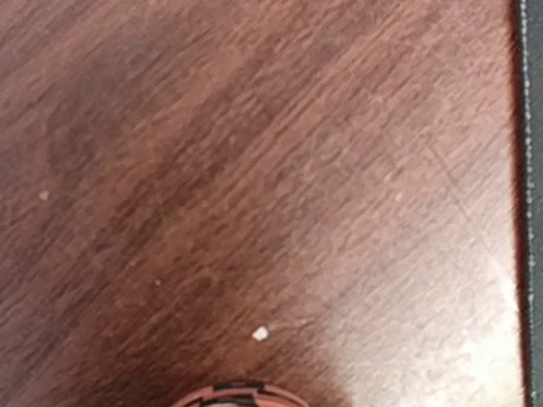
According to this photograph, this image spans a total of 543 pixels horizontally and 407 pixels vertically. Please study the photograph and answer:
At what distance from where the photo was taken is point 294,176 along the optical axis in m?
0.094

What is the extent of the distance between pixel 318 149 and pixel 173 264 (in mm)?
35

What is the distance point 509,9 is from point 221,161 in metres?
0.071

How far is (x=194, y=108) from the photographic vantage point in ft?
0.297

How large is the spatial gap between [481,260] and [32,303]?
0.303ft

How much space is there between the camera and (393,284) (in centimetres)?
9.8

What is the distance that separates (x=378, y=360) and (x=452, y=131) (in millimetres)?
49

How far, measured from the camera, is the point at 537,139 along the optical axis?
9.8 cm

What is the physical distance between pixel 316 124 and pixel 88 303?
5.5 centimetres

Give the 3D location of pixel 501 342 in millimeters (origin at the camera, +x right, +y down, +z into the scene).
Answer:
(52, 30, 102)

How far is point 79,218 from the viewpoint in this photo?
0.294ft

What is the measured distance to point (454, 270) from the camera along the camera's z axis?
0.099m

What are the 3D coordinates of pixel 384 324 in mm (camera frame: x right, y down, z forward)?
(23, 24, 98)

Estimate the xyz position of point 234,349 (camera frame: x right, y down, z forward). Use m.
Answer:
(-0.007, 0.029, 0.095)

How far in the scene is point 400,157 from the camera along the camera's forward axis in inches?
3.78

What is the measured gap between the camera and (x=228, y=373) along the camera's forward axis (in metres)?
0.095

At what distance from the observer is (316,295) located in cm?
9.6

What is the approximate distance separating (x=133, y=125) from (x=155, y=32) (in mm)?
18
